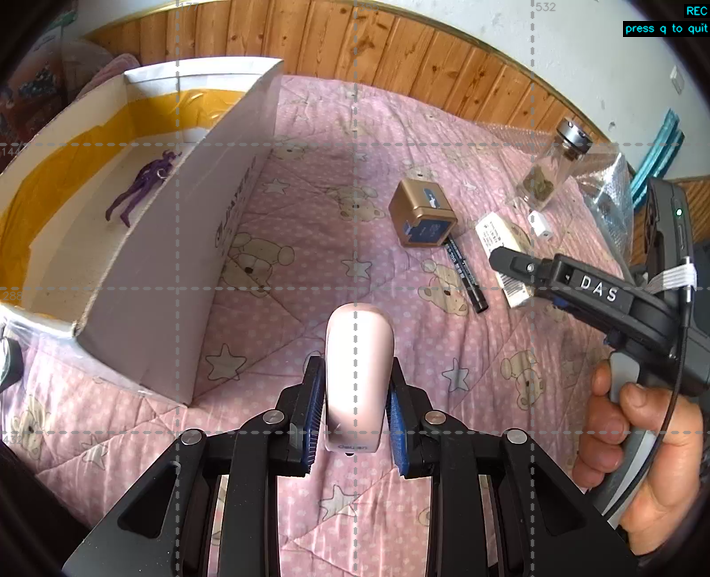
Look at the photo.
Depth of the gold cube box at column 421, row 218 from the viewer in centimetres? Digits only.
23.2
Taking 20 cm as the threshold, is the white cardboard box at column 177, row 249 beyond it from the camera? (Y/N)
N
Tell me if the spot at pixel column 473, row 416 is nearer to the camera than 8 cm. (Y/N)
N
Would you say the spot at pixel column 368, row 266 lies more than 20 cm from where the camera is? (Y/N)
Y
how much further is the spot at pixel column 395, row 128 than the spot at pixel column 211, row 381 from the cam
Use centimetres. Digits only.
24.6
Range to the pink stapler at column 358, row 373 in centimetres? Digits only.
9.0
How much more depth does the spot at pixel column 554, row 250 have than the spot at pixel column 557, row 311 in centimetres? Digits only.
7.4
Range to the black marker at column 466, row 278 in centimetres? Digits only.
25.4
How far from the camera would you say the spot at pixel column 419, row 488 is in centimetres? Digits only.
15.3
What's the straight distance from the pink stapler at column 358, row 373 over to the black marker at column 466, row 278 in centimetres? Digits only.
20.2
